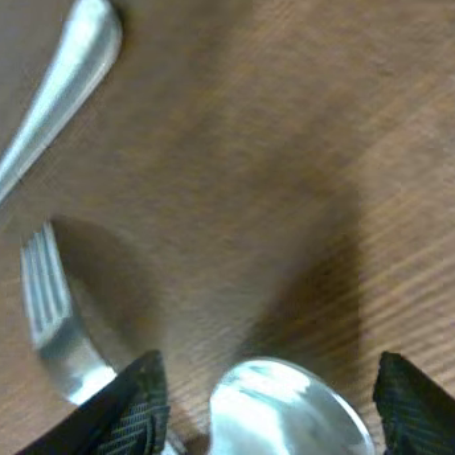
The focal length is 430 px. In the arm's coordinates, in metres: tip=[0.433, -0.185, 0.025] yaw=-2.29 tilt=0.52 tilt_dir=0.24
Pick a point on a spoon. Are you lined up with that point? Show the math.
Spoon: at (287, 417)
Where the gripper would land: (312, 327)
Gap right in the image ≈ -0.006 m
Gap up in the image ≈ -0.027 m
Image right, in the arm's axes = (cos(yaw), sin(yaw)) = (cos(-2.29), sin(-2.29)) = (-0.659, -0.752)
Image up, in the arm's axes = (-sin(yaw), cos(yaw)) = (0.752, -0.659)
Move = gap right × image right + gap up × image up = -0.006 × (-0.659, -0.752) + (-0.027) × (0.752, -0.659) = (-0.016, 0.022) m
Goal = tip + move = (0.433, -0.185) + (-0.016, 0.022) = (0.417, -0.163) m
Distance to move = √((-0.016)² + 0.022²) = 0.027 m
Lined up (within 0.02 m)? 0.027 ≥ 0.02, so no
